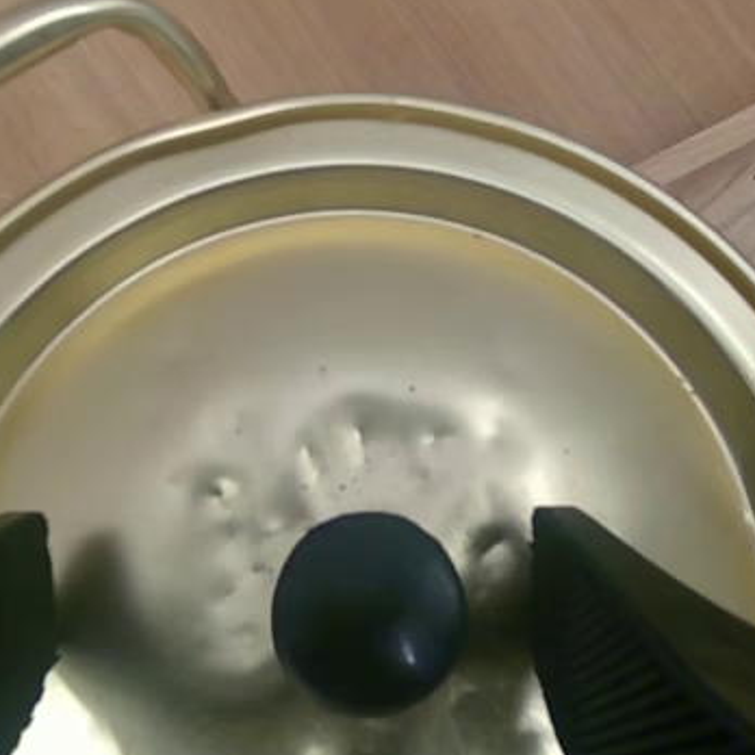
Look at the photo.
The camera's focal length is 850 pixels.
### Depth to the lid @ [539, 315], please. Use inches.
Roughly 5.7 inches.

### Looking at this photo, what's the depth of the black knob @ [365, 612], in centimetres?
Roughly 10.1 centimetres.

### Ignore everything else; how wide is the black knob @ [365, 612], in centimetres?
I'd say 2.4 centimetres.

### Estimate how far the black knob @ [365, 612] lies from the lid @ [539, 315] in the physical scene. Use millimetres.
My estimate is 65 millimetres.

